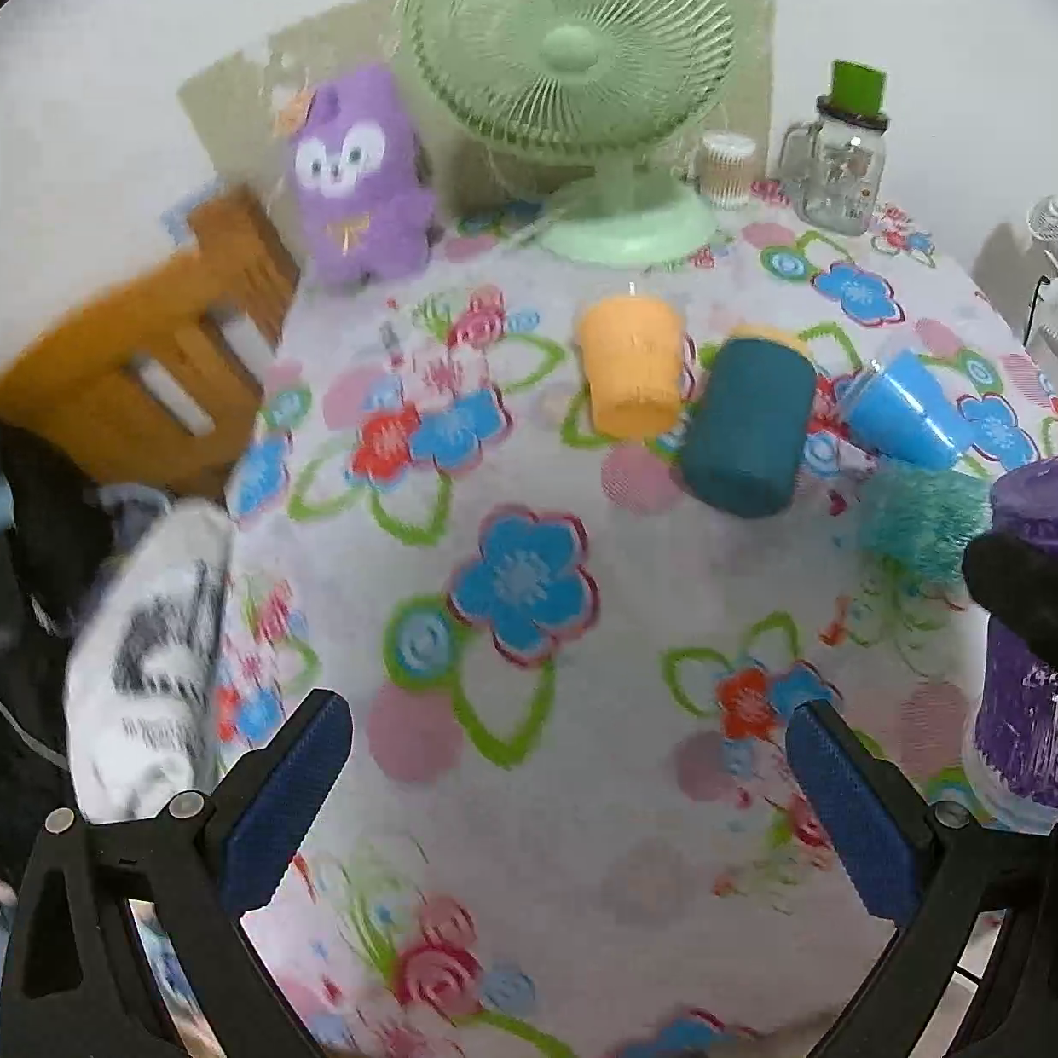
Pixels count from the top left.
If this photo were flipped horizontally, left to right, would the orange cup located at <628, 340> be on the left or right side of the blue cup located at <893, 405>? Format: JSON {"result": "right"}
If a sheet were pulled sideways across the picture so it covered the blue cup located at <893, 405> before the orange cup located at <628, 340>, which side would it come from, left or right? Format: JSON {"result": "right"}
